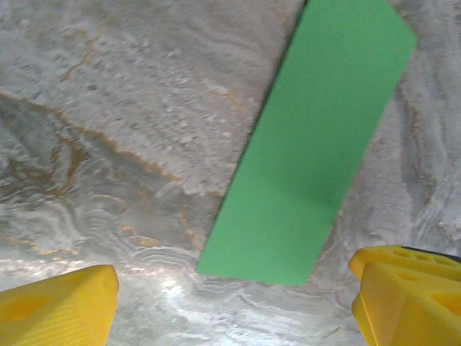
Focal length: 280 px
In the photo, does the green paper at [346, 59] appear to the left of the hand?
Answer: no
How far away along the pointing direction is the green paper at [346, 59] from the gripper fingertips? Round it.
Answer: 5 inches from the fingertips.
